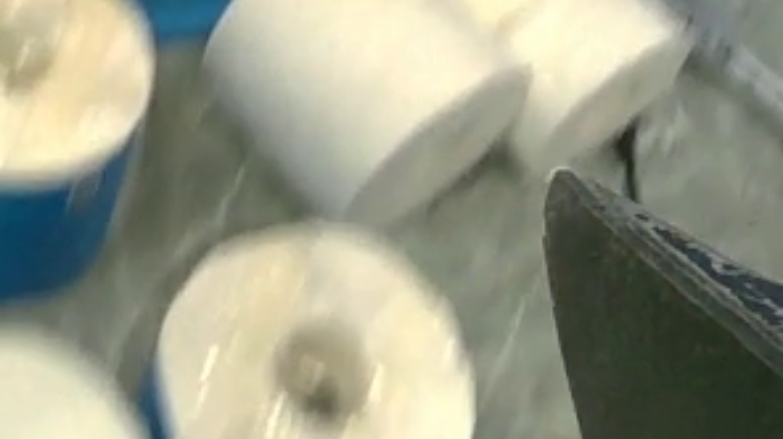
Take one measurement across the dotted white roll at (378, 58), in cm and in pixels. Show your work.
Real size ≈ 10.7 cm
Opposite edges: (260, 149), (453, 1)
Apparent size = √((453 - 260)² + (149 - 1)²) = 243 px
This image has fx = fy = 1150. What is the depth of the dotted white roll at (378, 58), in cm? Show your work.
Depth = focal length · real size / apparent size = 1150 · 10.7 / 243 = 50.6 cm
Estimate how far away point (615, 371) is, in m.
0.12
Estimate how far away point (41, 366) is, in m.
0.34
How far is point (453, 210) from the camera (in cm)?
56.6
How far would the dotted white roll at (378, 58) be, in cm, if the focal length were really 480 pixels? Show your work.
Depth = focal length · real size / apparent size = 480 · 10.7 / 243 = 21.1 cm
